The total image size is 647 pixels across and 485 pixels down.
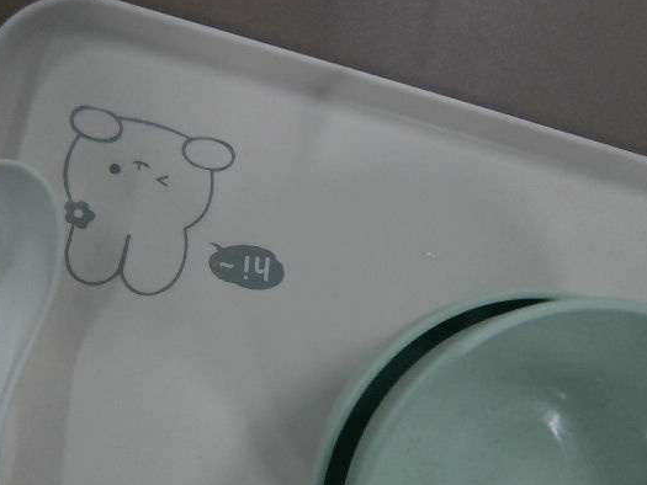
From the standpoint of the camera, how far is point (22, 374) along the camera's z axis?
0.653 feet

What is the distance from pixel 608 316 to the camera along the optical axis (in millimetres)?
189

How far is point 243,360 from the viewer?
21.4 centimetres

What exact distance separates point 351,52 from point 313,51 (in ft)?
0.05

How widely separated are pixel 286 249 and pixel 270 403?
0.192 ft

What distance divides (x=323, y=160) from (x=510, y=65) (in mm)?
88

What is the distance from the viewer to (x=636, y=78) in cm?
24.7

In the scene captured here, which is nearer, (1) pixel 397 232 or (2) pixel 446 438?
(2) pixel 446 438

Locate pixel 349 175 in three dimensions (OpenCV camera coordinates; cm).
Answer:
(1.0, -2.6, 22.2)

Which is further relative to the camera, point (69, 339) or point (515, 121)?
point (515, 121)

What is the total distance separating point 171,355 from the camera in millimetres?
209

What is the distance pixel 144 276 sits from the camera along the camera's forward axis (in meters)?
0.21

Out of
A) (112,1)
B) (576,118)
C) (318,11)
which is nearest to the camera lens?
(112,1)

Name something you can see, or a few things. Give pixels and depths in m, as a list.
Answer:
- top bowl (549, 425): 0.210 m

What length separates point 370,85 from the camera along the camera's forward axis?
0.22 meters

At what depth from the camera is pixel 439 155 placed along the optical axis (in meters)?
0.23

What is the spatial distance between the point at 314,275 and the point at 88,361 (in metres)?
0.09

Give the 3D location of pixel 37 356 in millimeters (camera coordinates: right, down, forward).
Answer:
(-102, 41, 200)
